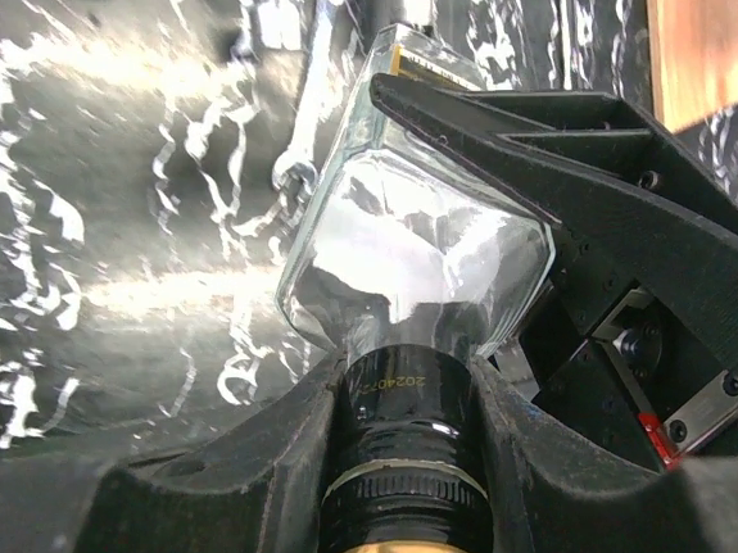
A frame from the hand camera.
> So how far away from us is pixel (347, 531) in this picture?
8.8 cm
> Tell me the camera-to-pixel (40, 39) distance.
31.6 cm
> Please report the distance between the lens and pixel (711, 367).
13.6 cm
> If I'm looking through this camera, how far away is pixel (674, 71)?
56.9 cm
